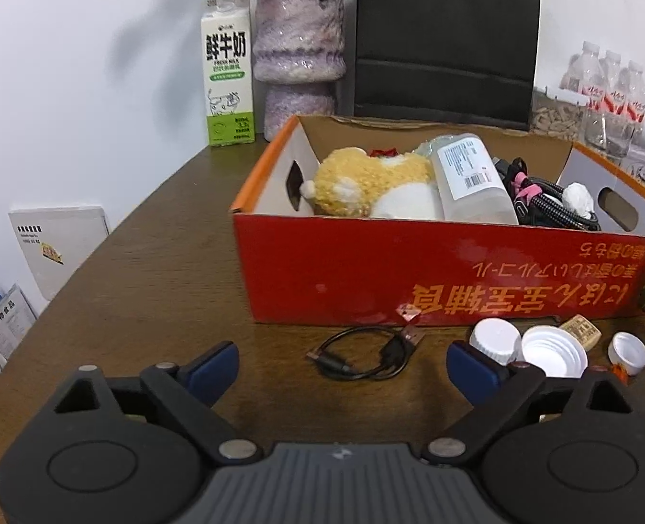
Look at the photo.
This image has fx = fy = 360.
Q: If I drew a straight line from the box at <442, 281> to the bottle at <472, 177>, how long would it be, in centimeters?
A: 7
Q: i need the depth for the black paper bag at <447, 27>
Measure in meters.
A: 0.38
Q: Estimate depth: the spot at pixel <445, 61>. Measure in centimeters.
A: 41
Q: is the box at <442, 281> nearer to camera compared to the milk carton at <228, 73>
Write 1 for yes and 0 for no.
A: 1
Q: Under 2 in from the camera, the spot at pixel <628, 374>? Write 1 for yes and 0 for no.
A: 0
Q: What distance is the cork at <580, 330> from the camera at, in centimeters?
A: 17
